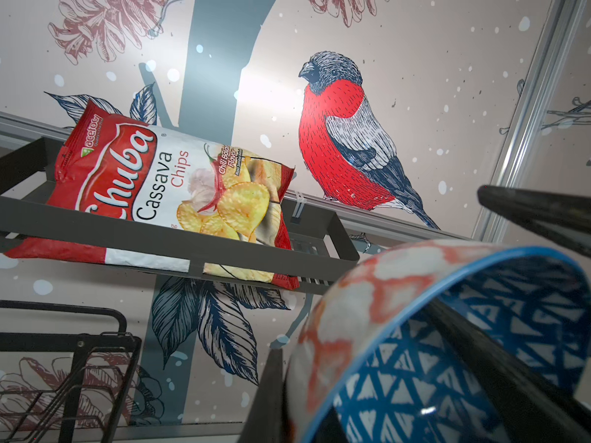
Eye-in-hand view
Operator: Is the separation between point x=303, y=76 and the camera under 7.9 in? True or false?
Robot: False
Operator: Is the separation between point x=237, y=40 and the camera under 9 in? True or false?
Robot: False
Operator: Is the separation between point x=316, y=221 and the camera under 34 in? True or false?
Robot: True
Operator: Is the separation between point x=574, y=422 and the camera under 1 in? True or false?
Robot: False
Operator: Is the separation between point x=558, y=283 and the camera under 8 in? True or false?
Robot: True
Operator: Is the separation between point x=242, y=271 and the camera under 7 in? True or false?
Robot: False
